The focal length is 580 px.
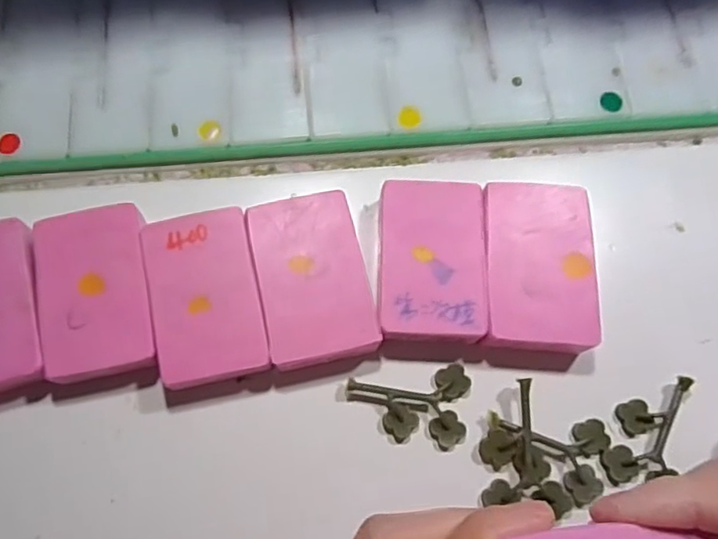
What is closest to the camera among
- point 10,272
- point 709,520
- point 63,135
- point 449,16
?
point 709,520

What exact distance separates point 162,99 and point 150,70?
0.060 ft

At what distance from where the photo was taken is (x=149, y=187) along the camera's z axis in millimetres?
268

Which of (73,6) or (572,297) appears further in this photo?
(73,6)

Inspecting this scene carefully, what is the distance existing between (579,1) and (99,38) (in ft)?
0.80

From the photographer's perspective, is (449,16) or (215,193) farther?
(449,16)

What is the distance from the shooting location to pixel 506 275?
0.811ft

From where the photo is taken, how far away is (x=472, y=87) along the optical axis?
0.946ft

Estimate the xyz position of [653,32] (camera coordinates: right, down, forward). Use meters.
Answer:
(0.147, -0.118, 0.304)

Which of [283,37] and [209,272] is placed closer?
[209,272]

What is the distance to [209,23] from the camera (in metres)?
0.29

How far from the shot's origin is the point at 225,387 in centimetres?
24.2

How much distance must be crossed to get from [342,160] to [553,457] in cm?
16.0

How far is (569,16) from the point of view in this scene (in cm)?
30.3

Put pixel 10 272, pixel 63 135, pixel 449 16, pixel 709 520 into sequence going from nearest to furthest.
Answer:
pixel 709 520
pixel 10 272
pixel 63 135
pixel 449 16

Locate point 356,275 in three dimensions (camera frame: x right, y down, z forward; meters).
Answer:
(-0.001, 0.003, 0.246)

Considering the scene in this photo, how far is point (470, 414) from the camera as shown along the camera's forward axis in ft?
0.81

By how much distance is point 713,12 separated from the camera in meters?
0.31

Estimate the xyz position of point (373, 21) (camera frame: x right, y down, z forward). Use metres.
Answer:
(0.007, -0.126, 0.297)

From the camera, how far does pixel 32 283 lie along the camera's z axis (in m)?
0.23

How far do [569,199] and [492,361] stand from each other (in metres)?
0.08

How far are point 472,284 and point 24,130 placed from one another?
0.718 ft

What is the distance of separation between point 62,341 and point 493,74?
23.2cm
